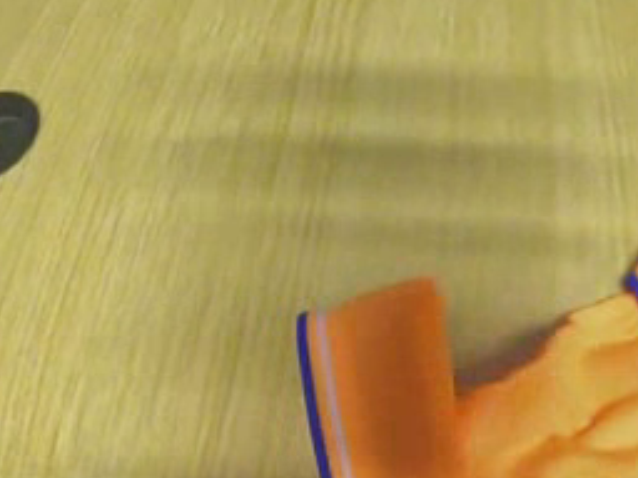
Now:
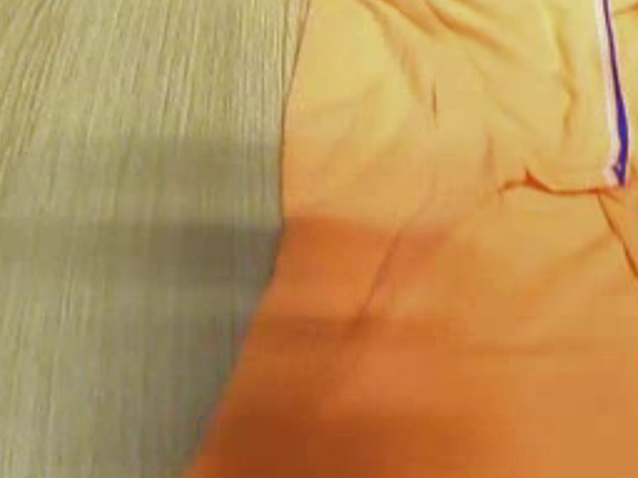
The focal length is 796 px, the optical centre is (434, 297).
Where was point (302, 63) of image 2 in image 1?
out of view
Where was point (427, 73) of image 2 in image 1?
out of view
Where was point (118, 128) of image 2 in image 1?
out of view
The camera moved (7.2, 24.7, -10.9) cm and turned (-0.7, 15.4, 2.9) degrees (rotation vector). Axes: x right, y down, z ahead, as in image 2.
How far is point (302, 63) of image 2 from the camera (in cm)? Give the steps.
In image 1: out of view, so can't triangulate
Depth ≈ 35.2 cm
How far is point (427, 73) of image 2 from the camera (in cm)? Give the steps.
In image 1: out of view, so can't triangulate
Depth ≈ 35.7 cm
